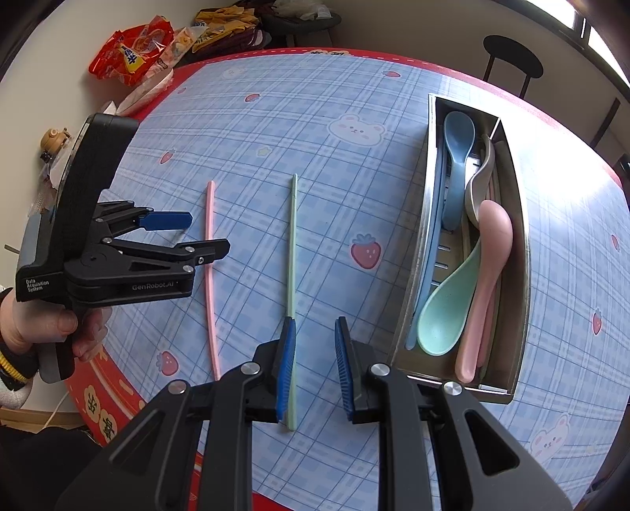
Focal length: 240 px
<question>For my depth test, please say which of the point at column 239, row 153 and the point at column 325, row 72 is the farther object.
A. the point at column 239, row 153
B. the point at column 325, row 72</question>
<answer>B.</answer>
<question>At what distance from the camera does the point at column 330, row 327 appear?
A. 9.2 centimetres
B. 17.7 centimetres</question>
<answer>B.</answer>
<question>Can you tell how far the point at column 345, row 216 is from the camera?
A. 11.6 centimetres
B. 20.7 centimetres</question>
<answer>B.</answer>
